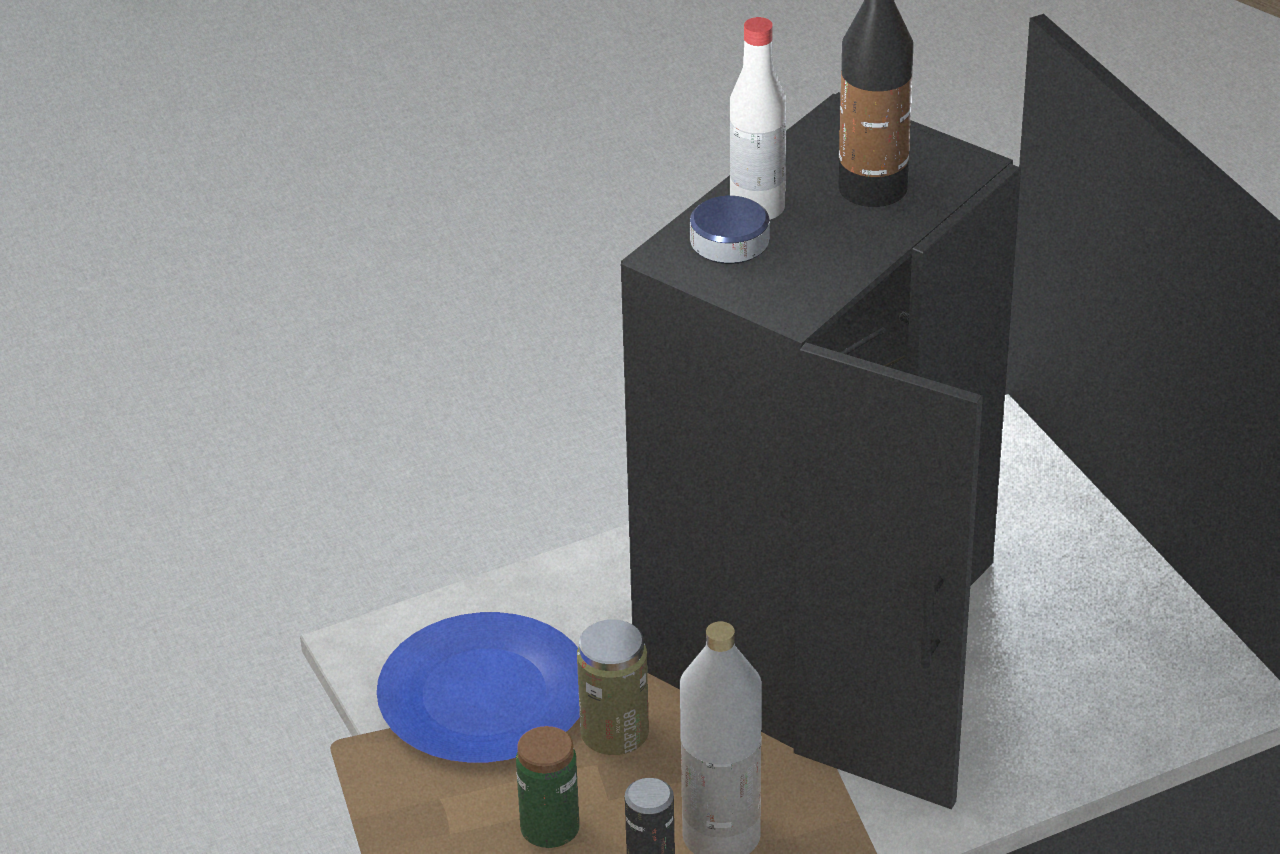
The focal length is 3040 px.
**Question:** In terms of depth, which comes first from the camera: pixel (446, 572) or the bottle @ (758, 123)?
**Answer:** the bottle @ (758, 123)

**Question:** In terms of depth, which comes first from the camera: pixel (684, 138) or pixel (503, 769)?
**Answer:** pixel (503, 769)

**Question:** In terms of depth, which comes first from the camera: the plate @ (479, 685) or pixel (124, 774)?
**Answer:** the plate @ (479, 685)

**Question:** In terms of depth, which comes first from the camera: pixel (786, 701) or pixel (1104, 34)?
**Answer:** pixel (786, 701)

**Question:** I'm wondering how far the plate @ (479, 685) is from pixel (1104, 34).
**Answer:** 3.1 m

**Question:** How far from the camera would you say the jar @ (613, 687) is?
**Answer:** 3.4 m

